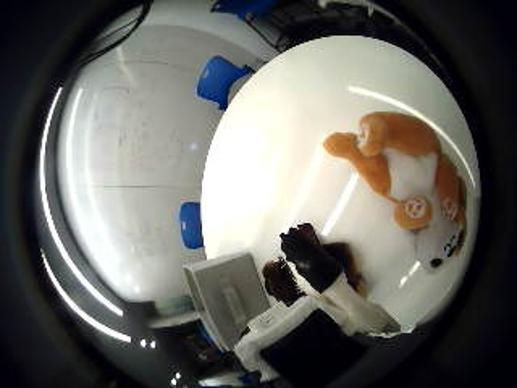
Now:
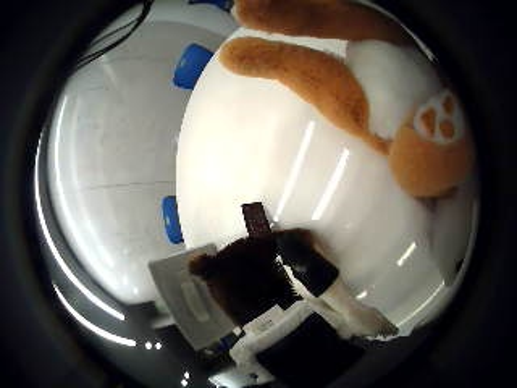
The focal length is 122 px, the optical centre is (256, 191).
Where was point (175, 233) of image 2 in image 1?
[194, 239]
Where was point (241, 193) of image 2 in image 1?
[290, 215]
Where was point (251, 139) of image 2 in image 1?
[303, 176]
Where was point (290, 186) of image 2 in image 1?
[333, 215]
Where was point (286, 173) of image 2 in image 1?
[331, 206]
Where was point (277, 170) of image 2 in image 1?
[324, 203]
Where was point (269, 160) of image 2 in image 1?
[318, 195]
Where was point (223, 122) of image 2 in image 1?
[273, 153]
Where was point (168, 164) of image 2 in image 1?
[187, 171]
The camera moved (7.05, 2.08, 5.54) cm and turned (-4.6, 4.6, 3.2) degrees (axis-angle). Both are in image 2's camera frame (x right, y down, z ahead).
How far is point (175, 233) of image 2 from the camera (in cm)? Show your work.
In image 1: (194, 239)
Lens distortion: too large to triangulate
Depth ≈ 91.3 cm
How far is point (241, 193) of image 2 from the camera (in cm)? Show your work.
In image 1: (290, 215)
Lens distortion: small
Corrected for the turn = (290, 215) rotated by (4.6, -4.6, -3.2) degrees = (280, 203)
Shift in x = 280 - 241 = 39 px
Pixels from centre = 280 - 256 = 24 px
Depth = (focal length * move right - pixels from centre * move ahead) / shift = (122 * 7.05 - 24 * 5.54) / 39 = (860.1 - 132.96) / 39 = 727.14 / 39 = 18.6 cm
